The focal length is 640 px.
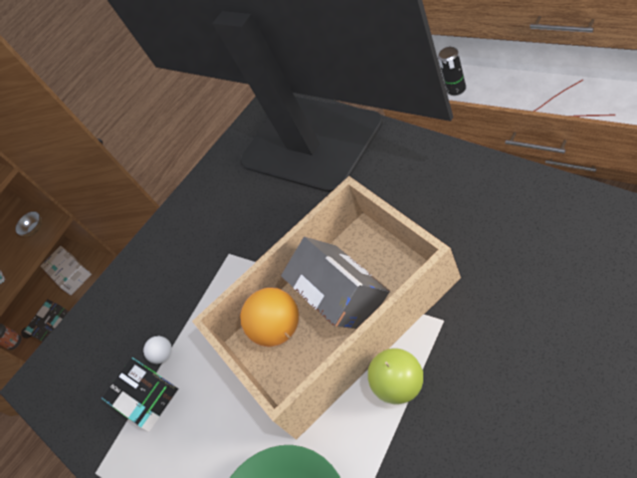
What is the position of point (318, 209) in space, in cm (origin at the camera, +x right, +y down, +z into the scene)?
(0.1, -4.1, 90.7)

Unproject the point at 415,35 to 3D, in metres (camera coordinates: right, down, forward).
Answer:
(0.112, -0.234, 0.738)

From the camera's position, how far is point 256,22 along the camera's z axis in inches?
34.60

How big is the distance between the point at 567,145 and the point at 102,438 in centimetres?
114.9

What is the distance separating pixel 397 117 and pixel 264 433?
3.514ft

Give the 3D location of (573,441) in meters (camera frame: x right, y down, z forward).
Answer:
(0.278, 0.221, 0.699)

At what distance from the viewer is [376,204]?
0.877 m

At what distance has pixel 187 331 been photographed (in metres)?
0.968

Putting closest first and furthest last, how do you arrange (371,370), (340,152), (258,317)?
(371,370) < (258,317) < (340,152)

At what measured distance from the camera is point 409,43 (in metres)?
0.754

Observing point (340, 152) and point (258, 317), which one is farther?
point (340, 152)

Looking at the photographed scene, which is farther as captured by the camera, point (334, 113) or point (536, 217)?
point (334, 113)

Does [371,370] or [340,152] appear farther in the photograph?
[340,152]

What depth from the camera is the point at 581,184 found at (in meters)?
0.869

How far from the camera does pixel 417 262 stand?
2.915 feet

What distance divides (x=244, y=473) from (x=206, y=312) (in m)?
0.217

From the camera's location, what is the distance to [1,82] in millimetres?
1655

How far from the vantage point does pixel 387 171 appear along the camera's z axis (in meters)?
1.002

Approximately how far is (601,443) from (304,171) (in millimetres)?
589

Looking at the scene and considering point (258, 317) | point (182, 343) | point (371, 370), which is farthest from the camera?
point (182, 343)

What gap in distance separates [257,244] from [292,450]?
346mm

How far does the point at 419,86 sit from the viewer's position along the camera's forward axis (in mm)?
811

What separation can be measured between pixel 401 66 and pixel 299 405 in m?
0.434
